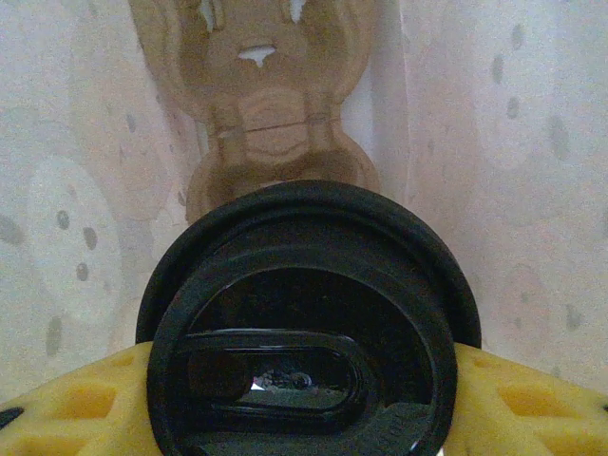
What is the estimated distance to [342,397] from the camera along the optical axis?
0.272 ft

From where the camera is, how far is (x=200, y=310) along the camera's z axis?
0.08 metres

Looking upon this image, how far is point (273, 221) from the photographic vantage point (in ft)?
0.29

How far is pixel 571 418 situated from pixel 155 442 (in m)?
0.08

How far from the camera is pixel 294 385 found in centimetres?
8.3

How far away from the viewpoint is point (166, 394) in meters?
0.08

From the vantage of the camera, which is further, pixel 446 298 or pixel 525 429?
pixel 446 298

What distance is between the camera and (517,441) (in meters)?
0.06

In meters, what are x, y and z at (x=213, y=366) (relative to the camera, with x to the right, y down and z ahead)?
(-0.021, 0.032, 0.083)

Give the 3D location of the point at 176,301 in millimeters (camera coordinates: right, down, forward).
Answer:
(-27, 16, 77)

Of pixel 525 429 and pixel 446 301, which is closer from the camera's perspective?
pixel 525 429

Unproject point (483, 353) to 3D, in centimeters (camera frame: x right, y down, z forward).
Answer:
(4.0, 2.9, 8.3)

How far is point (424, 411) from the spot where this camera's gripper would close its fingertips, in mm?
29

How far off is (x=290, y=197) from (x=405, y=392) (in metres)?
0.05

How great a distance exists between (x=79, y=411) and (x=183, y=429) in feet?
0.07

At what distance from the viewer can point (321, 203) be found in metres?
0.09

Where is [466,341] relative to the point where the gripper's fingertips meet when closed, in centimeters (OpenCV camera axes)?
(4.0, -0.6, 0.0)

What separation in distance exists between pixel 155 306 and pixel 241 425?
3.6cm

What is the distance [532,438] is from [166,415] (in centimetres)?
7.0

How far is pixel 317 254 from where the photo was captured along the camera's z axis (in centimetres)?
7.4

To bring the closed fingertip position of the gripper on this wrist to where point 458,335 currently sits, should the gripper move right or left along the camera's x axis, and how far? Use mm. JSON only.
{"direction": "right", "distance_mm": 38}

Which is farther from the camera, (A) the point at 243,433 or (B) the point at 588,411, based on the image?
(A) the point at 243,433

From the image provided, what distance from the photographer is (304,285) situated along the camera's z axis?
0.257ft

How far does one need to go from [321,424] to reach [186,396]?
0.03m
